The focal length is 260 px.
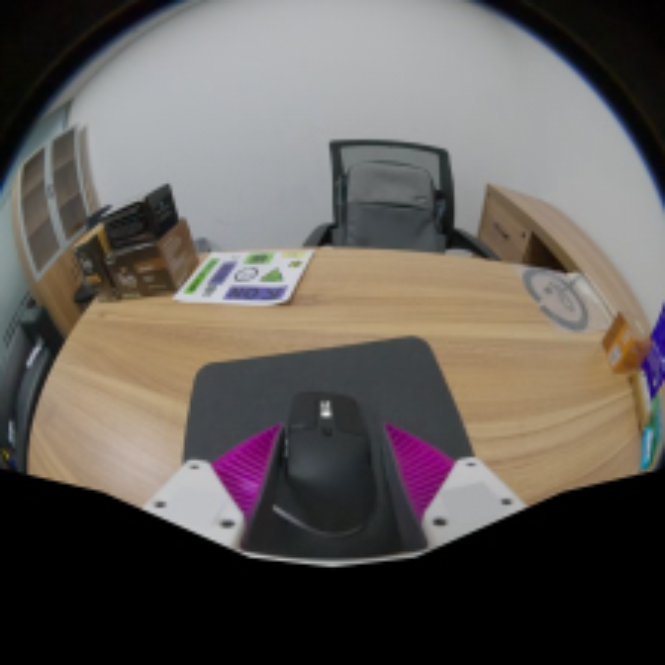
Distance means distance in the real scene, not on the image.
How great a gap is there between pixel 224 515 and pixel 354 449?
106 mm

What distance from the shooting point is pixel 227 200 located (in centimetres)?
141.4

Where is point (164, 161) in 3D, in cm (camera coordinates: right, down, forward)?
(-112.2, -113.2, 115.1)

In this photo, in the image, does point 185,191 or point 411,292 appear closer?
point 411,292

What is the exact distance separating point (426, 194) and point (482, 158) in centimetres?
90.6

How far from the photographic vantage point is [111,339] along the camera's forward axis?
303 millimetres

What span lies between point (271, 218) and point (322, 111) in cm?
75.8

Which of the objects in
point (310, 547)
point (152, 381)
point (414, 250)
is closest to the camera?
point (310, 547)

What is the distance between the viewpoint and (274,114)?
39.69 inches

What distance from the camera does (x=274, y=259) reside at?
410 millimetres

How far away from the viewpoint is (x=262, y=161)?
4.043 feet

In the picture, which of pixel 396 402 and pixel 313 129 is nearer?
pixel 396 402

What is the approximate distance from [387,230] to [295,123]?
98.5 centimetres

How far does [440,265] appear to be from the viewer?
15.08 inches

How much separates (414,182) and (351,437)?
0.748 meters

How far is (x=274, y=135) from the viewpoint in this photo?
110.8 centimetres

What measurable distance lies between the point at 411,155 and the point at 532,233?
1.625ft

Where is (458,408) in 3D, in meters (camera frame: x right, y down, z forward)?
(0.119, 0.073, 0.219)

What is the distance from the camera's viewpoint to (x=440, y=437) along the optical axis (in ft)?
0.652

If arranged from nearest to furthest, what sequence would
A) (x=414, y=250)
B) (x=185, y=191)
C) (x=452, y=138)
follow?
(x=414, y=250), (x=452, y=138), (x=185, y=191)

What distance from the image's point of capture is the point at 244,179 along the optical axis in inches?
51.72

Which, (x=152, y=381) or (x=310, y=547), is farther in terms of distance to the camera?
(x=152, y=381)

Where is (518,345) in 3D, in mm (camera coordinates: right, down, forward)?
(232, 18, 264)
